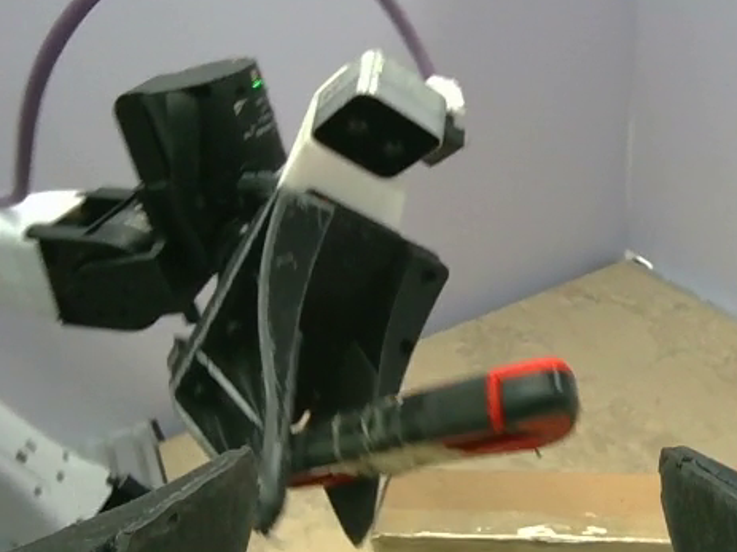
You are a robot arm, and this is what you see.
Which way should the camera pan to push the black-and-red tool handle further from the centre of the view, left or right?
left

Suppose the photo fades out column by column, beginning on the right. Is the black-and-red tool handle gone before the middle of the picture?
yes

